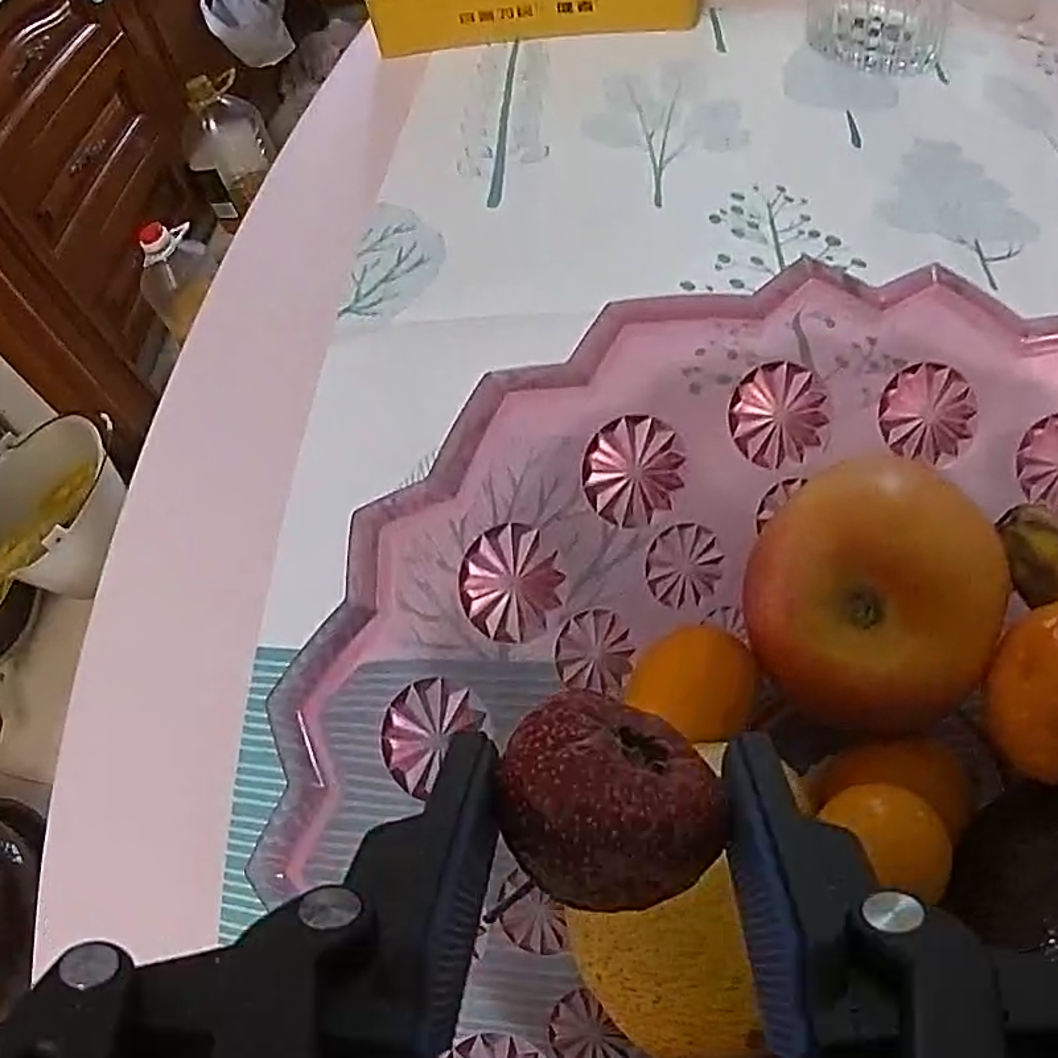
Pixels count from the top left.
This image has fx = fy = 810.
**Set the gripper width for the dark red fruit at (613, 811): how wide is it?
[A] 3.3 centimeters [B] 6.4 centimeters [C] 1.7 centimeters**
[A]

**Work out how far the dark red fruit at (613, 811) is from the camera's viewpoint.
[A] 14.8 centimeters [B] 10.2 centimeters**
[B]

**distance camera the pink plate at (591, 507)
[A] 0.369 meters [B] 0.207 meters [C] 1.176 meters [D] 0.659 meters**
[B]

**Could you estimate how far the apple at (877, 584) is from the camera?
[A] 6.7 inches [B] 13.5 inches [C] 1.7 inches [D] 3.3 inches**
[A]

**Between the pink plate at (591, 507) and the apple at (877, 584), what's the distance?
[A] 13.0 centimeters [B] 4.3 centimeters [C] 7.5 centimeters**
[C]

